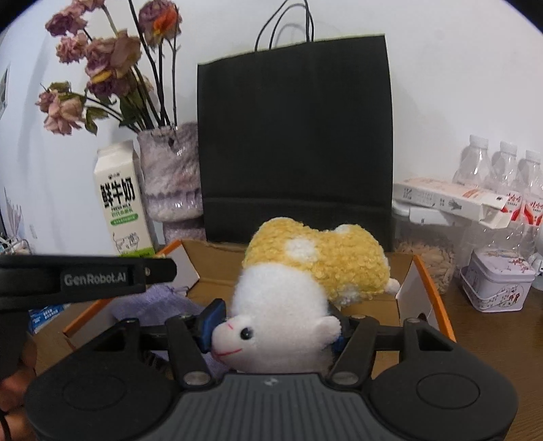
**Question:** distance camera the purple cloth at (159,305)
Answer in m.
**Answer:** 0.261m

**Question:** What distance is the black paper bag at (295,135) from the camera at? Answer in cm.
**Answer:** 26.9cm

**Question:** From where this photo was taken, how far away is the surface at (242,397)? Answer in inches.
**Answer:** 1.9in

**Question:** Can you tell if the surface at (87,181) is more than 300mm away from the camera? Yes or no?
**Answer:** yes

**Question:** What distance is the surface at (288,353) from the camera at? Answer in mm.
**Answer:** 96mm

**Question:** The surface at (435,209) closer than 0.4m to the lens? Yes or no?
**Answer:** yes

